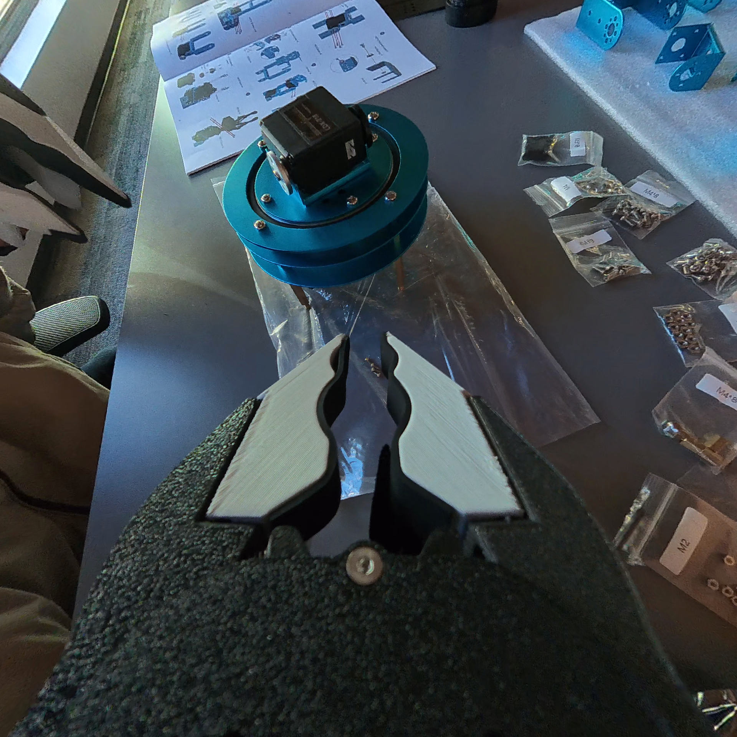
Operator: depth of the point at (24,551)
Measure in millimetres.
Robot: About 236 millimetres
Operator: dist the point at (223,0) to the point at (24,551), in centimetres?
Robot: About 71.8 centimetres
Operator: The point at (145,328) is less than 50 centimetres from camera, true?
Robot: Yep
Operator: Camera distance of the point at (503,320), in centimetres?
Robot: About 20.4 centimetres
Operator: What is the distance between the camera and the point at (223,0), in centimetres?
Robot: About 45.5 centimetres
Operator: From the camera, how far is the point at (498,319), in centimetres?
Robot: About 20.5 centimetres
